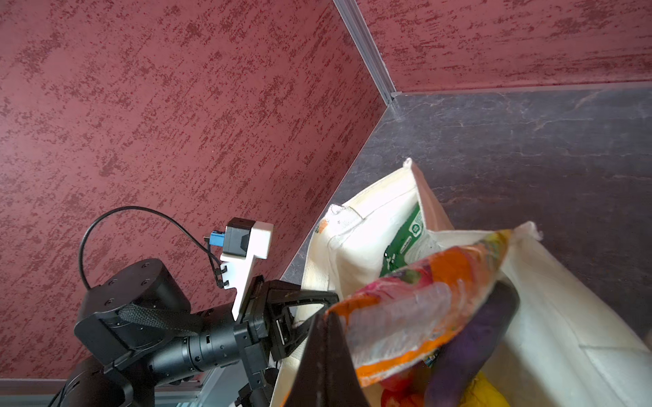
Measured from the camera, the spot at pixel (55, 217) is 15.3 inches away.
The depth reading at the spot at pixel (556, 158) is 15.6 inches.
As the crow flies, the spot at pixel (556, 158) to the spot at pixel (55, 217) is 34.2 inches.
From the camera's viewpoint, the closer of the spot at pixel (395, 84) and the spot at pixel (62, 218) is the spot at pixel (62, 218).
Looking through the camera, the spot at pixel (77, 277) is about 16.9 inches away.
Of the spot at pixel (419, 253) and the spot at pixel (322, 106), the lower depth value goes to the spot at pixel (419, 253).
